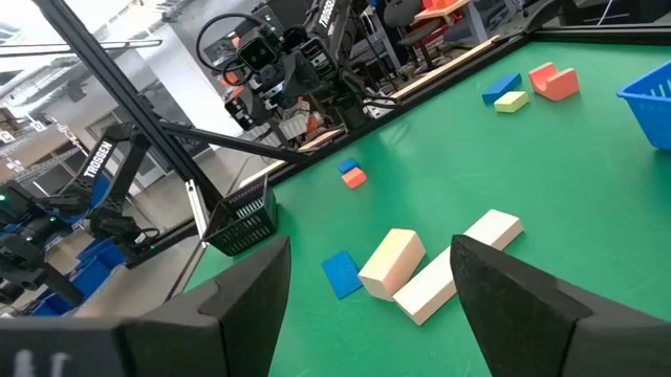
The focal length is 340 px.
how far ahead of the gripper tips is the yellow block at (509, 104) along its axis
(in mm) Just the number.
360
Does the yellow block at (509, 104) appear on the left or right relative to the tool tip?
right
